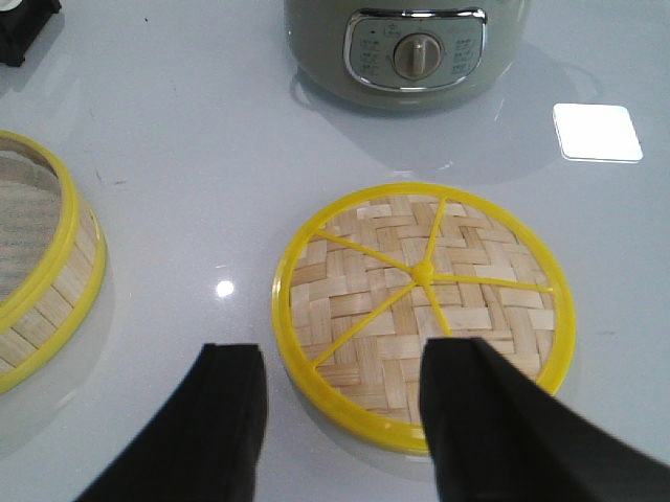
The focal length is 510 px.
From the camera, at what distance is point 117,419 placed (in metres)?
0.355

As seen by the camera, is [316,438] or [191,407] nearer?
[191,407]

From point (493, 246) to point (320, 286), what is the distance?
0.139m

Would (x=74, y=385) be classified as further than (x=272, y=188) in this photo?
No

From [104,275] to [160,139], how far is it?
16.2cm

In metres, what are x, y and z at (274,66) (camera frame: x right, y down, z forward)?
(-0.065, -0.197, 0.590)

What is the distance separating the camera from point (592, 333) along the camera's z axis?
0.391 meters

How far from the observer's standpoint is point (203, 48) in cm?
61.2

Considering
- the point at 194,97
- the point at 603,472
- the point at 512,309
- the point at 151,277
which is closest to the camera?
the point at 603,472

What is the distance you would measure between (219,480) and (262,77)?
553 millimetres

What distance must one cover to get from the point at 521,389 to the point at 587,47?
0.636 m

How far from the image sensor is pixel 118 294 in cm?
41.3

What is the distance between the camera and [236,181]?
486mm

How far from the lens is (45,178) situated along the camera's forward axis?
433 millimetres

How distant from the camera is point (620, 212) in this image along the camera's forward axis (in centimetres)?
45.9

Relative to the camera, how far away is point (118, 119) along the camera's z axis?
539 millimetres

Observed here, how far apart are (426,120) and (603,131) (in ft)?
0.576

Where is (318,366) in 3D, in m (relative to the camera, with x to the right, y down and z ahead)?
(-0.009, 0.087, 0.352)

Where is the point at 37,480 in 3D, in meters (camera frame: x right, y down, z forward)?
(-0.189, 0.155, 0.333)

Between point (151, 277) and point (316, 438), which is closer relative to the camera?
point (316, 438)

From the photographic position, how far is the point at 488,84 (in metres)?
0.514

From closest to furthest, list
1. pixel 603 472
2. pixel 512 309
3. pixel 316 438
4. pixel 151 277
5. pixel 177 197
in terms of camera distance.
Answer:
1. pixel 603 472
2. pixel 316 438
3. pixel 512 309
4. pixel 151 277
5. pixel 177 197

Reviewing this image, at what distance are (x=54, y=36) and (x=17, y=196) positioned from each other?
29.5cm
